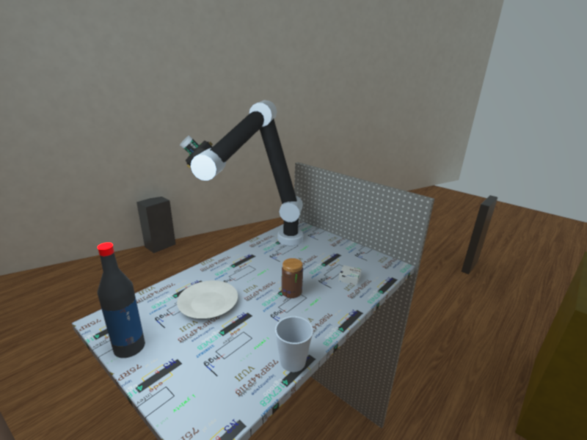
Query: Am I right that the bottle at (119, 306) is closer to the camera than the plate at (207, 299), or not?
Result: yes
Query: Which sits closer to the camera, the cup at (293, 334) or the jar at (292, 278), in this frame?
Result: the cup
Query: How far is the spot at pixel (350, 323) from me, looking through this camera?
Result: 38.6 inches
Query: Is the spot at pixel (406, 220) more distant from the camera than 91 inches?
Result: no
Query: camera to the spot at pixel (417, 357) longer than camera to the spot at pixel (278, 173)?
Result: yes
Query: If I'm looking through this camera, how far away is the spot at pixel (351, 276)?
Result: 44.9 inches
